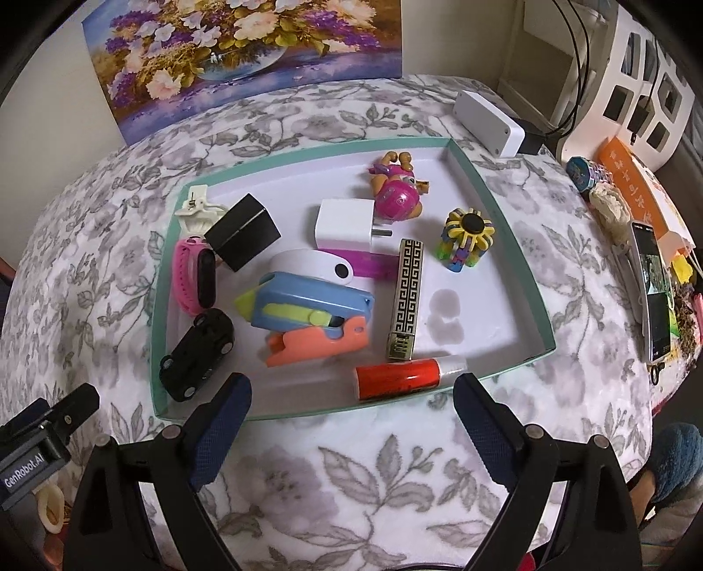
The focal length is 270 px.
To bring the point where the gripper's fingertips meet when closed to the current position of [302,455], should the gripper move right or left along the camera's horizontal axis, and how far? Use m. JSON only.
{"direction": "left", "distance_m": 0.034}

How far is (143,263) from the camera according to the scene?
0.232 meters

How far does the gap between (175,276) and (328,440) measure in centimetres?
18.0

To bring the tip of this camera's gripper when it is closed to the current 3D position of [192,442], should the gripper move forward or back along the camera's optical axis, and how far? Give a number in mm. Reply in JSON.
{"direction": "back", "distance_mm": 66}

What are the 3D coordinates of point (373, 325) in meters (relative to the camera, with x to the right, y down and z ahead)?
(0.016, 0.017, 0.192)

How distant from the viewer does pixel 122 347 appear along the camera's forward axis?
0.196 meters

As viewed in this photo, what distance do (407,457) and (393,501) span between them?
34 millimetres

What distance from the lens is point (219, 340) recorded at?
0.553 feet

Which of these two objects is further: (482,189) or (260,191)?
(260,191)

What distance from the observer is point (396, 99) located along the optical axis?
320 mm

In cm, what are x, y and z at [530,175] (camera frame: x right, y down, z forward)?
(22.5, -15.8, 25.4)

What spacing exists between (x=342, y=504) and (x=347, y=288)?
145mm

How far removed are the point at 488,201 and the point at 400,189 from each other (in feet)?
0.286

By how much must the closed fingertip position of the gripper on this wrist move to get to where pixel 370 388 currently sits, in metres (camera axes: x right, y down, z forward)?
(0.011, 0.013, 0.020)

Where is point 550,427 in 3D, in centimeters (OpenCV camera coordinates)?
(15.8, 9.9, 15.2)

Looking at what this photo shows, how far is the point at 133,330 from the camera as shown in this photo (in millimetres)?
203

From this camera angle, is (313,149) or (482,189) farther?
(313,149)

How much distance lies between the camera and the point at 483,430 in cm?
8.0

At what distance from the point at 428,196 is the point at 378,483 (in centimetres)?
24.5

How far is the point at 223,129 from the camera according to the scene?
31.8 cm

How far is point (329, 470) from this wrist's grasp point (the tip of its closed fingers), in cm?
8.2

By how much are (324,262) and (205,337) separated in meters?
0.100

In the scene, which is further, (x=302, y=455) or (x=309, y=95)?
(x=309, y=95)

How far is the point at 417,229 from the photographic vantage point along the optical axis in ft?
0.728

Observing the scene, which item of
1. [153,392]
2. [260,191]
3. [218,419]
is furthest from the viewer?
[260,191]

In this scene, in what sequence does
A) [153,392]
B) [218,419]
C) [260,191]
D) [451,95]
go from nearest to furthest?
[218,419], [153,392], [260,191], [451,95]

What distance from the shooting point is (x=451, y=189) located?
23.9 cm
